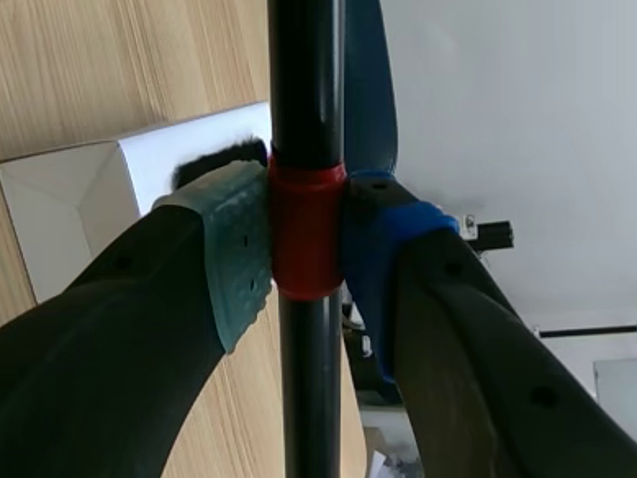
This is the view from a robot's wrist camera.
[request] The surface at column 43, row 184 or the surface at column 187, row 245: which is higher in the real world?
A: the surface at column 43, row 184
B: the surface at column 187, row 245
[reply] B: the surface at column 187, row 245
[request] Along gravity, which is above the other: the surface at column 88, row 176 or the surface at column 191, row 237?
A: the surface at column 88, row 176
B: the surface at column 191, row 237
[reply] B: the surface at column 191, row 237
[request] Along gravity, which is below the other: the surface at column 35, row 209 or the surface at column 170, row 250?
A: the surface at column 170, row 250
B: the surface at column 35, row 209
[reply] B: the surface at column 35, row 209
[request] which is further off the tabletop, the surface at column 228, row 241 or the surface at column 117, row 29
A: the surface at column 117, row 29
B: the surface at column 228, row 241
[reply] B: the surface at column 228, row 241
